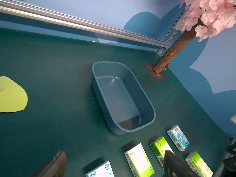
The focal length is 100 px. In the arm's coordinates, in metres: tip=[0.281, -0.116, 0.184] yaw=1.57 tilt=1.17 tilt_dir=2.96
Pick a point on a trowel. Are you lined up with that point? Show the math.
Trowel: pixel (1, 95)
Where the gripper would land if lowered vertically: (85, 166)
Gap right in the picture ≈ -0.208 m
Gap up in the picture ≈ 0.118 m
Picture right, in the arm's axes = (cos(yaw), sin(yaw)) = (cos(1.57), sin(1.57)) = (0.001, 1.000)
Picture up, in the arm's axes = (-sin(yaw), cos(yaw)) = (-1.000, 0.001)
Move = gap right * picture right + gap up * picture up = -0.208 * (0.001, 1.000) + 0.118 * (-1.000, 0.001) = (-0.118, -0.208) m
New position = tip + move = (0.281, -0.116) + (-0.118, -0.208) = (0.163, -0.324) m
Distance to move = sqrt((-0.118)^2 + (-0.208)^2) = 0.239 m
Lined up (within 0.02 m)? 0.239 >= 0.02, so no
